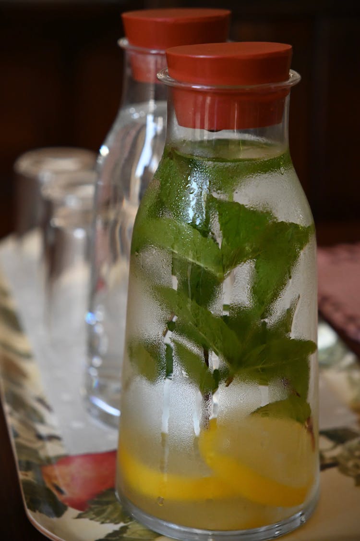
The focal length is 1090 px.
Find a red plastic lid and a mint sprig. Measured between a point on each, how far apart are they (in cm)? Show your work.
Red plastic lid: at (229, 83), depth ≈ 54.0 cm
Mint sprig: at (207, 274), depth ≈ 55.8 cm
Offset in the image plane ≈ 9.5 cm
Depth offset = 55.8 - 54.0 = 1.8 cm
Straight-line distance = √(offset in the image plane² + depth offset²) = √(9.5² + 1.8²) = 9.7 cm
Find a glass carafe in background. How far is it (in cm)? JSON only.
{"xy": [130, 184], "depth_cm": 73.8}
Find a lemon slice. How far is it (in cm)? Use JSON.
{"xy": [169, 482], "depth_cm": 58.5}
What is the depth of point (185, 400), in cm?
57.7
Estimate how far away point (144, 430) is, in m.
0.59
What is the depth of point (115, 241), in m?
0.77
